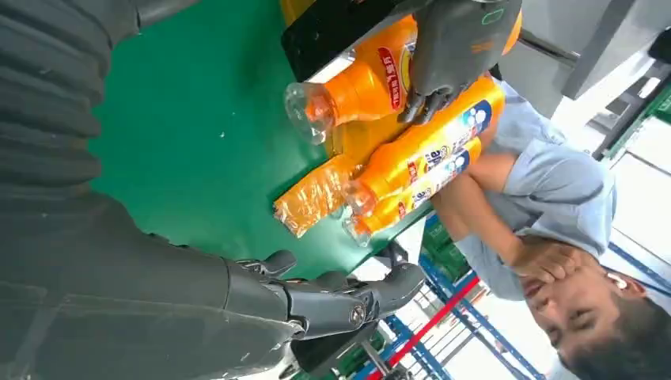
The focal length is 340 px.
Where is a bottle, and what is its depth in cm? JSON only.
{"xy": [395, 207], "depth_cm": 57.1}
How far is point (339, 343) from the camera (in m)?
0.909
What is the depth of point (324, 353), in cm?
91.2
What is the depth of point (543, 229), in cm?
63.0
